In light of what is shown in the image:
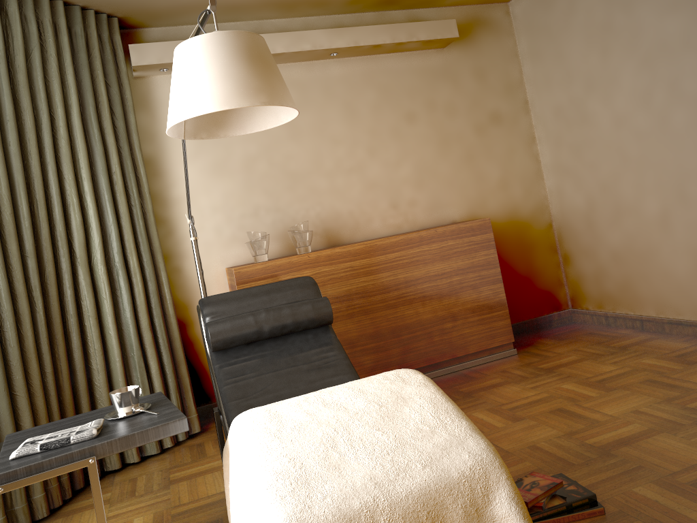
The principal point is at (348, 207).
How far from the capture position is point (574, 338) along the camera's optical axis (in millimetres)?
3992

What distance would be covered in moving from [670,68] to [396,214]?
1.87 meters

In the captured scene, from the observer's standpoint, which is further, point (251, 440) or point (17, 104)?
point (17, 104)

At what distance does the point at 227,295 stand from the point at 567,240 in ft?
8.87

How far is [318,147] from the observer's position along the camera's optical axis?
13.3 ft

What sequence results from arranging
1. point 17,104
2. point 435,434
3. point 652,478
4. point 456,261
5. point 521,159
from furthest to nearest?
point 521,159
point 456,261
point 17,104
point 652,478
point 435,434

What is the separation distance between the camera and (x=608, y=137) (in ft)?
12.7

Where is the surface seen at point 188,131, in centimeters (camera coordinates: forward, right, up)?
(216, -58, 27)

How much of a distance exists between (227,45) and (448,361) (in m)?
2.56

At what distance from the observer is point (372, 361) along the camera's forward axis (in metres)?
3.57

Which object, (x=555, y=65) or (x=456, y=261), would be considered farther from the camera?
(x=555, y=65)

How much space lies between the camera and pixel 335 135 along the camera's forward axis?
4103 millimetres

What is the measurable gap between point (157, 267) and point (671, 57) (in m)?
3.12

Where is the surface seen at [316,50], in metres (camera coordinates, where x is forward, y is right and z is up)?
(3.88, -0.21, 1.01)

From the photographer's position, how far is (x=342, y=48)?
394 cm

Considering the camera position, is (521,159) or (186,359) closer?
(186,359)

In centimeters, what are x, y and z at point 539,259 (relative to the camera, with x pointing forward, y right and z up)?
(449, 142, -39)

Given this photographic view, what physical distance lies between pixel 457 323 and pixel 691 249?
55.3 inches

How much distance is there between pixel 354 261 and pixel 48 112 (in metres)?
1.83

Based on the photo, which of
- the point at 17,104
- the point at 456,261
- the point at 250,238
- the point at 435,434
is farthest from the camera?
the point at 456,261

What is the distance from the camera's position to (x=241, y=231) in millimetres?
3851

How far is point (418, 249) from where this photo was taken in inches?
147

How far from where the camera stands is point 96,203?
3223mm
